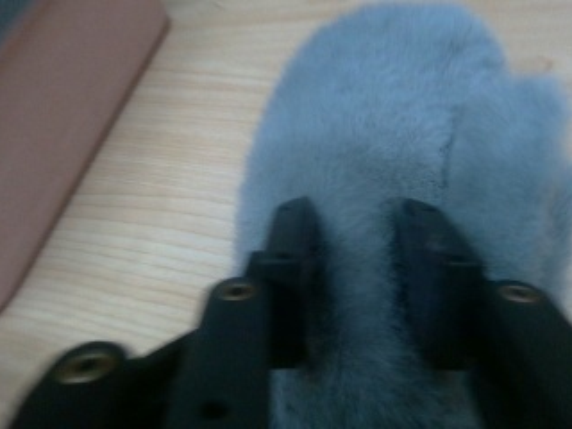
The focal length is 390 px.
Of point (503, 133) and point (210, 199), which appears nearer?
point (503, 133)

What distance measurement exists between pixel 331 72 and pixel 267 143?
0.103 ft

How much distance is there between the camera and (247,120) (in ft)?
0.72

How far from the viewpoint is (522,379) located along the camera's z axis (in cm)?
5.1

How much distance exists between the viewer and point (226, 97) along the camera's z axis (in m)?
0.23

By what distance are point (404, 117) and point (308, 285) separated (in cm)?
5.5

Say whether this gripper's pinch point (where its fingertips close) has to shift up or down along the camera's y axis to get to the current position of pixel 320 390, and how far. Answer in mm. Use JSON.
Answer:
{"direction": "down", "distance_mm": 31}

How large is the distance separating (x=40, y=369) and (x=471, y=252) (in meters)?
0.19

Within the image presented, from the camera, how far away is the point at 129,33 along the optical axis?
0.25m

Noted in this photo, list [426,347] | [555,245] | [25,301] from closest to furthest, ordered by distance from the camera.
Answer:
[426,347]
[555,245]
[25,301]

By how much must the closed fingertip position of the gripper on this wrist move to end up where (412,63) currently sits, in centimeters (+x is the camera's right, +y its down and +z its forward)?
(2.1, -5.4, 0.4)

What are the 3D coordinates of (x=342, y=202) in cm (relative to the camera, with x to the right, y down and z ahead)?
(1.5, -0.3, 10.1)

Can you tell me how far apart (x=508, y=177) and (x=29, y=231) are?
22.3cm

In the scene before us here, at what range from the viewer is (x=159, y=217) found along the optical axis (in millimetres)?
204

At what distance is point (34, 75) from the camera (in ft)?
0.66

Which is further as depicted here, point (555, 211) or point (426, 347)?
point (555, 211)

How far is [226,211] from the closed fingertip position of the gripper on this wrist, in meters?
0.09

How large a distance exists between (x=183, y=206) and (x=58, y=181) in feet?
0.25

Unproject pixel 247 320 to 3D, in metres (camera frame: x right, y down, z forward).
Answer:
(-0.006, 0.017, 0.063)

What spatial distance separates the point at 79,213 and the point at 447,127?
0.20 m

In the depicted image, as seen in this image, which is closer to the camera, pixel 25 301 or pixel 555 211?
pixel 555 211

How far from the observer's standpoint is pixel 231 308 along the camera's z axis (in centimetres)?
6.7

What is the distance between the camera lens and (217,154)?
213mm

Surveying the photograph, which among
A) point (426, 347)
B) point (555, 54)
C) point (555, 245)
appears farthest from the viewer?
point (555, 54)

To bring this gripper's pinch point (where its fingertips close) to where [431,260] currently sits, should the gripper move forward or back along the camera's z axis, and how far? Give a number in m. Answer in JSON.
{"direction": "back", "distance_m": 0.037}

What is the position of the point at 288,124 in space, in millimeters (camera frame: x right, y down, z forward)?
(1, -29, 123)

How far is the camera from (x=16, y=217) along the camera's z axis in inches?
8.00
